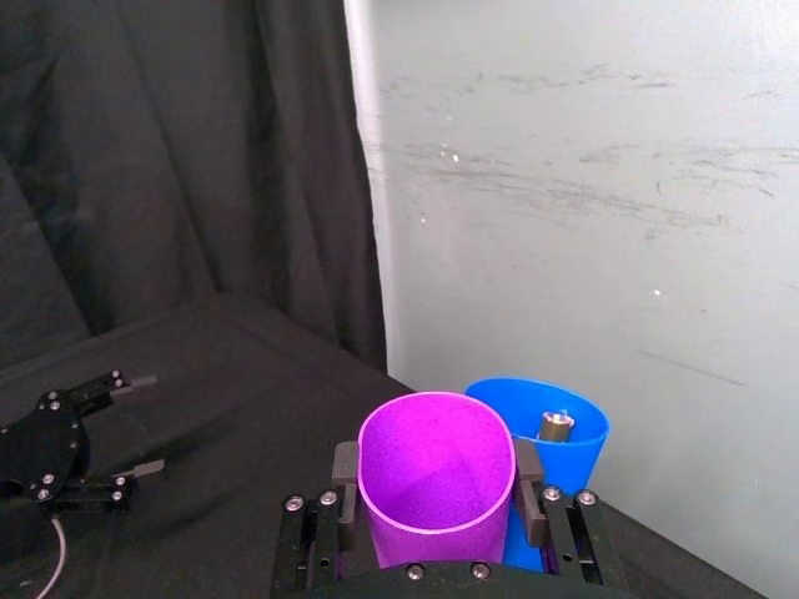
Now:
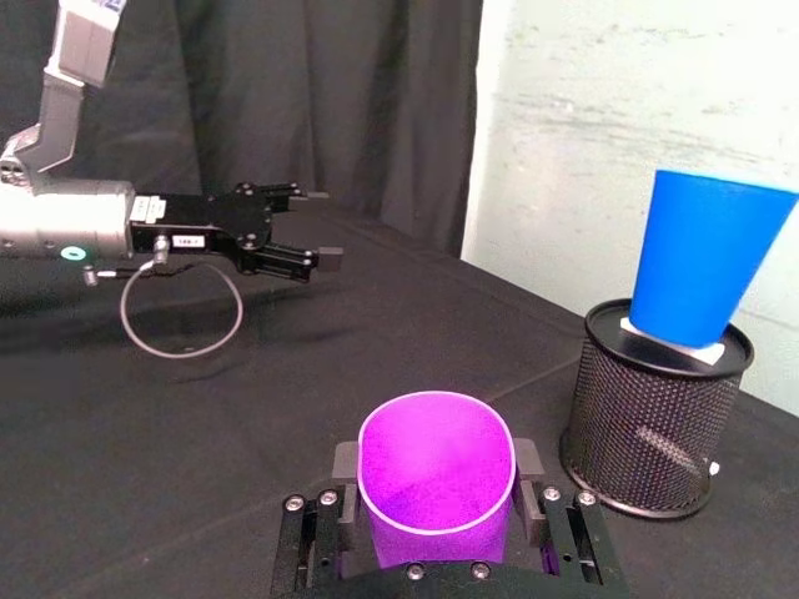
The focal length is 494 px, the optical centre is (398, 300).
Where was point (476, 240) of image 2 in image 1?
[395, 293]
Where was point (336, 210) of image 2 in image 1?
[236, 299]
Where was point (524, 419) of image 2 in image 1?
out of view
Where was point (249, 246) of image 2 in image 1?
[43, 495]
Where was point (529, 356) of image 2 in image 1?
hidden
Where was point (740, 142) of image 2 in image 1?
[621, 190]
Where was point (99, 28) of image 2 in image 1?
out of view
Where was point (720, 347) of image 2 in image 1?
out of view
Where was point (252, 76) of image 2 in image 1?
[111, 185]
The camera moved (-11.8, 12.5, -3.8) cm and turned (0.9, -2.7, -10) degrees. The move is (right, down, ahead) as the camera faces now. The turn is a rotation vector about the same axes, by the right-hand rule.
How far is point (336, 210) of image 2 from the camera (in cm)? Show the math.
Match in image 1: (236, 299)
Lens distortion: small
Corrected for the turn = (236, 299) rotated by (-0.9, 2.7, 10) degrees = (263, 281)
Disparity in x = 263 - 336 = -73 px
Pixels from centre = 263 - 398 = -135 px
Depth = (focal length * move right - pixels from centre * move ahead) / disparity = (494 * (-11.8) - (-135) * (-3.8)) / (-73) = (-5829.2 - 513) / (-73) = -6342.2 / (-73) = 86.9 cm
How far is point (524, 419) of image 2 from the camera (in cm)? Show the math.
Match in image 1: out of view, so can't triangulate
Depth by eye: about 35.2 cm
